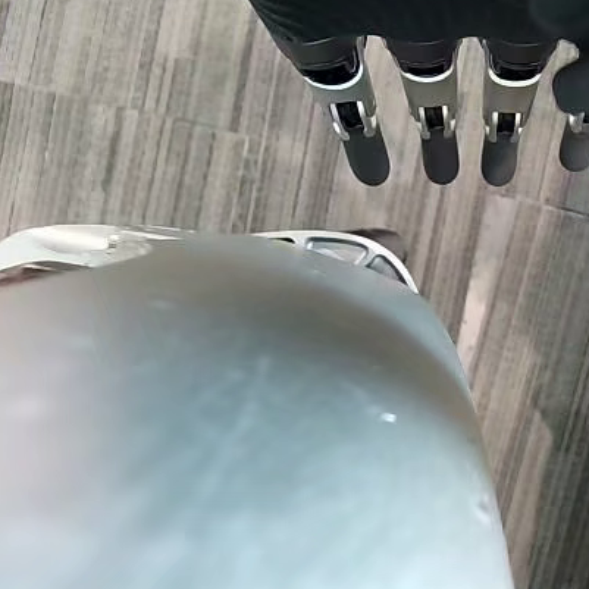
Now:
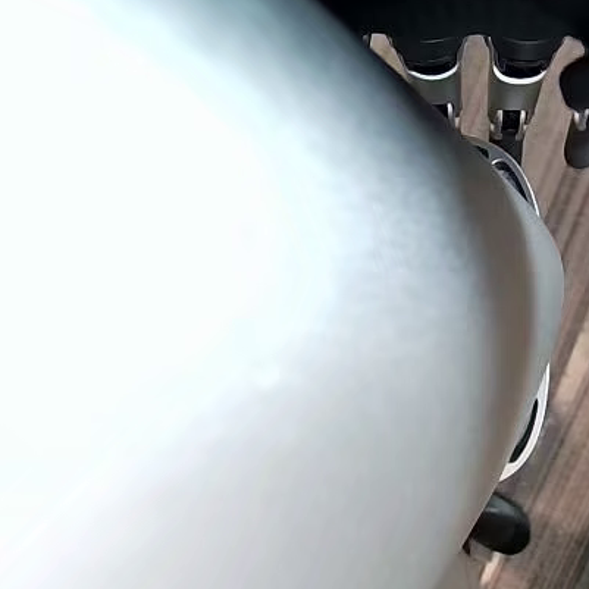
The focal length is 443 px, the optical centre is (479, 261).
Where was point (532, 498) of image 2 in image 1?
hidden
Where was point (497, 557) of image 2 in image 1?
hidden
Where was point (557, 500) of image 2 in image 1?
hidden
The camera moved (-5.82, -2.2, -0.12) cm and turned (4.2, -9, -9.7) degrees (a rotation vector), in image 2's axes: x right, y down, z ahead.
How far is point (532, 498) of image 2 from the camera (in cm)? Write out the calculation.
In image 1: hidden, so can't triangulate
Depth ≈ 57.8 cm
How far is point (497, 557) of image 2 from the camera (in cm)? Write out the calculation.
In image 1: hidden, so can't triangulate
Depth ≈ 58.8 cm
